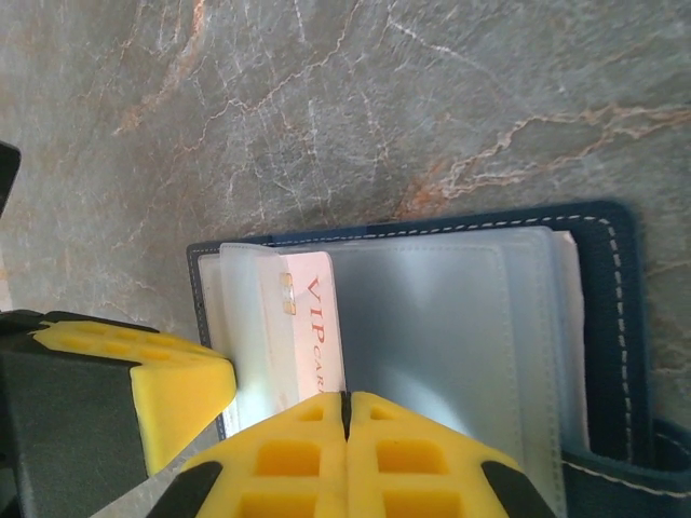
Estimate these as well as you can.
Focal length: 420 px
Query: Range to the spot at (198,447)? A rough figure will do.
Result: 216 millimetres
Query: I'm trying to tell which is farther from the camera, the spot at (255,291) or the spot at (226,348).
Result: the spot at (226,348)
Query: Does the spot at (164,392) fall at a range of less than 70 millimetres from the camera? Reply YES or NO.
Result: NO
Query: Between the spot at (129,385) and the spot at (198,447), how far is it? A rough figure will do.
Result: 113 millimetres
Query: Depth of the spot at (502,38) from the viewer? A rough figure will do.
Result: 85 millimetres
